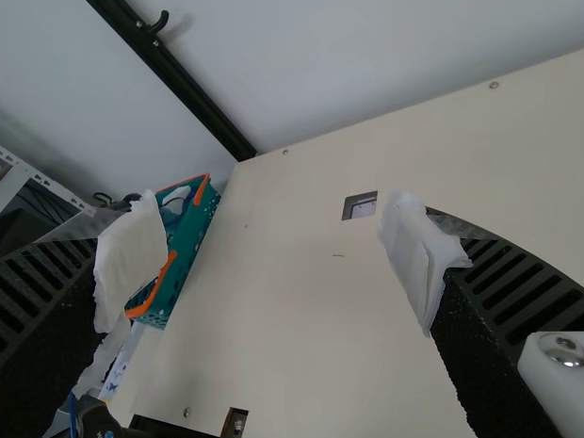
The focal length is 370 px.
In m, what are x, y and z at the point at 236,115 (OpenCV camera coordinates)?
(-0.134, -0.253, 0.902)

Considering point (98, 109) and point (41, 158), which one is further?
point (41, 158)

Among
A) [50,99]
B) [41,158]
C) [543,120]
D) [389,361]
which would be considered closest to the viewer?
[389,361]

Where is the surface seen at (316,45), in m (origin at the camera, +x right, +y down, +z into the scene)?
(0.047, -0.335, 0.709)

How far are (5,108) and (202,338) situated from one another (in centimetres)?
99.8

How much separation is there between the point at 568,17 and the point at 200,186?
756 mm

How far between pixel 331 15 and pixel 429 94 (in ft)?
0.797

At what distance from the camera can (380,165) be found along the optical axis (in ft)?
2.163

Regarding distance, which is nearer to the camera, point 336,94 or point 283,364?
point 283,364

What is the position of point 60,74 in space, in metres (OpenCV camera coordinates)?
(-0.591, -0.369, 0.938)

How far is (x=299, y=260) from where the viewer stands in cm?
63.8

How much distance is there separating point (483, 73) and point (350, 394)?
1.946ft

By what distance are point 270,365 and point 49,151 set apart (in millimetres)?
1132

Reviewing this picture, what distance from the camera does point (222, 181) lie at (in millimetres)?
1063

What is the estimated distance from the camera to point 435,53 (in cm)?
66.1

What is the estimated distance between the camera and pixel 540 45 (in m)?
0.606

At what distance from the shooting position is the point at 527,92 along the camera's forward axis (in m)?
0.564

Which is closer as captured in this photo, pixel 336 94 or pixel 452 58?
pixel 452 58

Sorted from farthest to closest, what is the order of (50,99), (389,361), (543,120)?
(50,99)
(543,120)
(389,361)

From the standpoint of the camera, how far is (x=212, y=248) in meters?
0.806

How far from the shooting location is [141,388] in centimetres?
67.3

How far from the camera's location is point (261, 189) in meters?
0.828

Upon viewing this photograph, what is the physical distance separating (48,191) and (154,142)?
0.428 m
